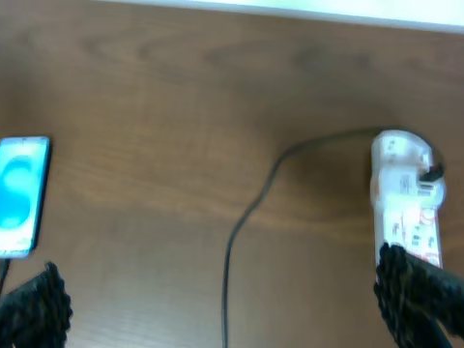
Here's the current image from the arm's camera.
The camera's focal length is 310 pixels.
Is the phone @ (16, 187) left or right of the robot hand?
left

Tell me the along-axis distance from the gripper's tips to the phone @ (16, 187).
11.5 in

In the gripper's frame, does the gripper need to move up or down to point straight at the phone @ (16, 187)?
down

